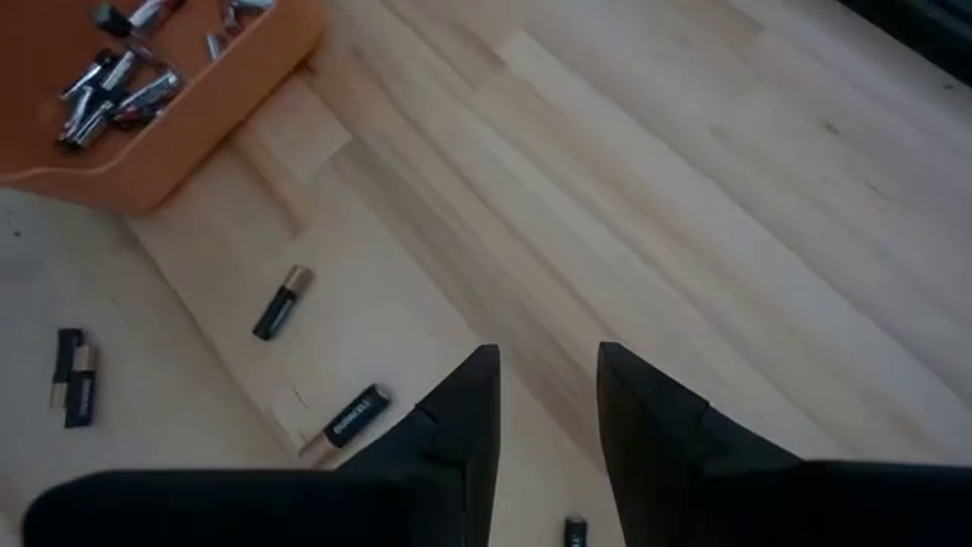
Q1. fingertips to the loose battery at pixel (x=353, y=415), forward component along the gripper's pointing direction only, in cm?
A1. Estimated 10.4 centimetres.

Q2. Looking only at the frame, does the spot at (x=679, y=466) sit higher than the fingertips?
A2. No.

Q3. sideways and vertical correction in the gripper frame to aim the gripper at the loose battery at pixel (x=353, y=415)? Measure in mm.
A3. Move the gripper 77 millimetres left and 91 millimetres down.

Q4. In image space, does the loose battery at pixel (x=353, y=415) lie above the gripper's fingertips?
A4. No.

